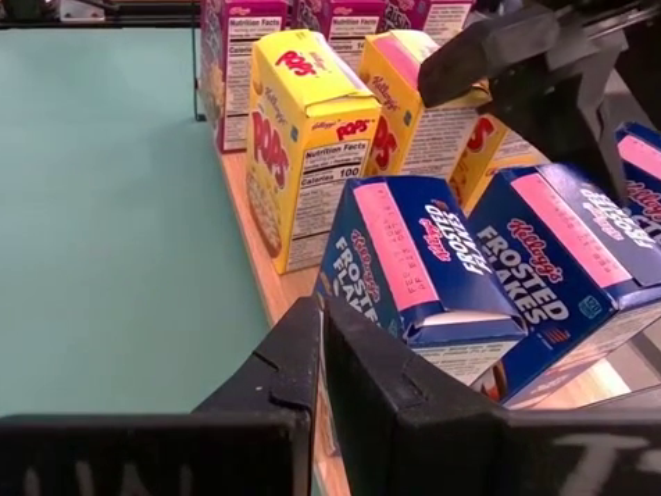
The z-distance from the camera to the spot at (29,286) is 29.5 centimeters.
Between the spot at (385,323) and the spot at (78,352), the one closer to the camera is the spot at (385,323).
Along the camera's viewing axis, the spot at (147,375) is 27.3 centimeters out.
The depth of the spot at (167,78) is 49.5 centimeters.
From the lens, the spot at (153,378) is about 27.3 centimeters away.
